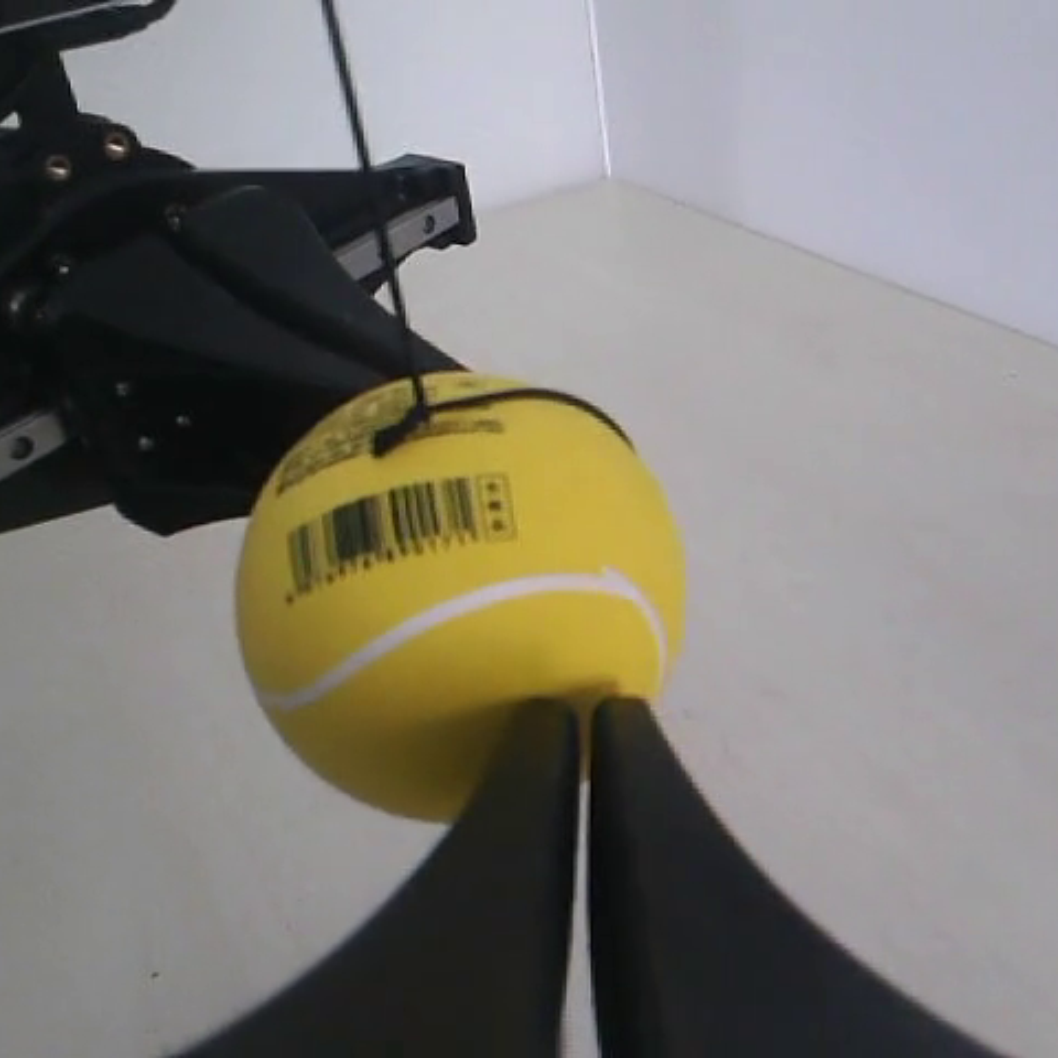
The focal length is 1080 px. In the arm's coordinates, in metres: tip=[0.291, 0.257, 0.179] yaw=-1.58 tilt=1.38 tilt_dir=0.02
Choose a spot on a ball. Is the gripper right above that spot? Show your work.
Ball: at (459, 591)
Spot straight below the gripper: (589, 773)
Gap right in the image: about -0.010 m
Gap up in the image: about 0.002 m
Image right, in the arm's axes = (cos(yaw), sin(yaw)) = (cos(-1.58), sin(-1.58)) = (-0.009, -1.000)
Image up, in the arm's axes = (-sin(yaw), cos(yaw)) = (1.000, -0.009)
Move = gap right * image right + gap up * image up = -0.010 * (-0.009, -1.000) + 0.002 * (1.000, -0.009) = (0.002, 0.010) m
Target = tip + move = (0.291, 0.257) + (0.002, 0.010) = (0.293, 0.267) m
Distance to move = sqrt(0.002^2 + 0.010^2) = 0.010 m
Lined up (within 0.02 m)? 0.010 < 0.02, so yes
